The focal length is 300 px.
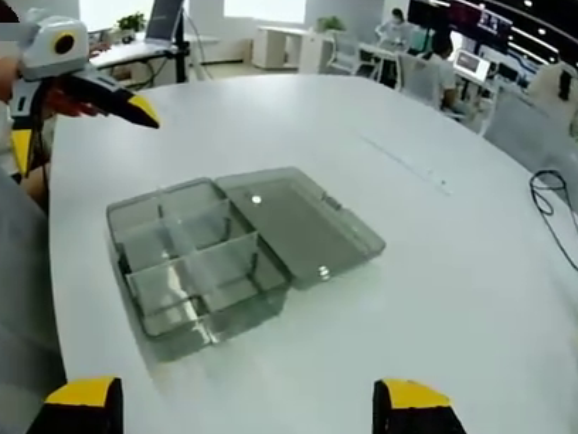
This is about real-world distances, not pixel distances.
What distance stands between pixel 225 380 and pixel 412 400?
0.14m

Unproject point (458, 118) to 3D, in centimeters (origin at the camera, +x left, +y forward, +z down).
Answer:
(-131.4, 196.4, -77.8)

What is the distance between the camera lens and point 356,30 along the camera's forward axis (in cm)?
520.9

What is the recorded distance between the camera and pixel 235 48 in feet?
14.72

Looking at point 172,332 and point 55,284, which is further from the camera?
point 55,284

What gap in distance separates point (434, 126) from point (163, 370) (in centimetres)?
90.2

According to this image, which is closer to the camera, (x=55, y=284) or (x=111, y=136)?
(x=55, y=284)

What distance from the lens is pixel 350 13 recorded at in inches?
194.59

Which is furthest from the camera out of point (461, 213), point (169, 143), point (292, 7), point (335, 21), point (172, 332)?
point (292, 7)

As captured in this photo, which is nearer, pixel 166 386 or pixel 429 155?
pixel 166 386

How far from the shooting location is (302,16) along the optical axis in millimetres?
4633

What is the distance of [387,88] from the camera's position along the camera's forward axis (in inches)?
44.34

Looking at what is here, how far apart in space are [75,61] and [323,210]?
319mm

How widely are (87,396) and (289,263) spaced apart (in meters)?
0.19

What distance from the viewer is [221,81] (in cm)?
84.4

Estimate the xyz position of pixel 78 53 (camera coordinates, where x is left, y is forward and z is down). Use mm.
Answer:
(206, 220, -179)

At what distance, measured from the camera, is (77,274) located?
0.24 metres

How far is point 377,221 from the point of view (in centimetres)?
37.4

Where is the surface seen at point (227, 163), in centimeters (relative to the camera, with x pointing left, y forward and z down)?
(9.0, 43.7, -8.0)

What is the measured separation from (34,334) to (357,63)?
3.70 m

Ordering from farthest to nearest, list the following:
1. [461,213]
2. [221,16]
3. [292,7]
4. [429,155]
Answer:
[292,7] > [221,16] > [429,155] > [461,213]

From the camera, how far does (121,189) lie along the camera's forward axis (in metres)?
0.36

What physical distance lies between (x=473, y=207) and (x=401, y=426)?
468mm
